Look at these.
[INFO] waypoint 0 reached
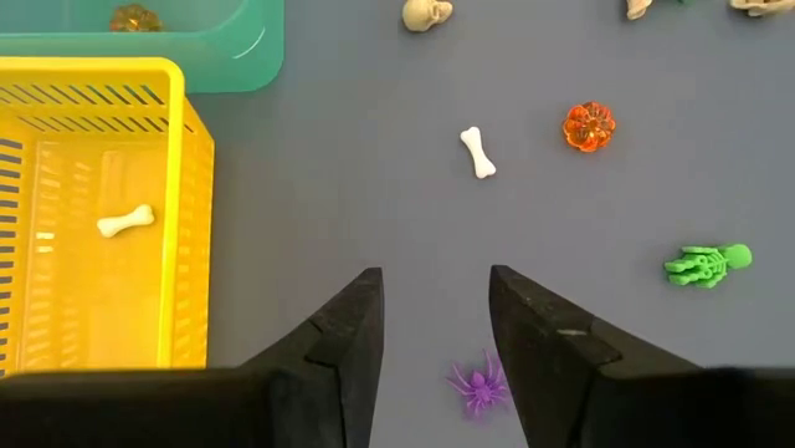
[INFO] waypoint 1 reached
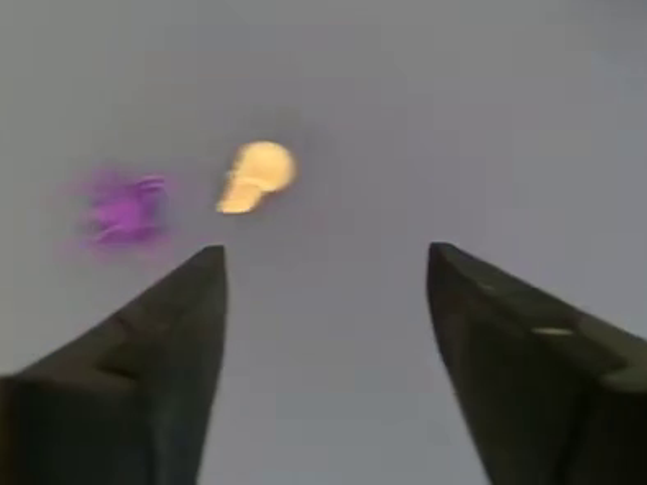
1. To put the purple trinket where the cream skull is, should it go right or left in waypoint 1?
right
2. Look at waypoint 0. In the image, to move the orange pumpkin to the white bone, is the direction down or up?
down
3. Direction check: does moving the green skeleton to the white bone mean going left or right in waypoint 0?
left
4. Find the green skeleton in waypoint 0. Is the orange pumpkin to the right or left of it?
left
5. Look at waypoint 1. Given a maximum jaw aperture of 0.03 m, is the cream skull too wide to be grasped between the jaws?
no
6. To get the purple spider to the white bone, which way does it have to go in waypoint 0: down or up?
up
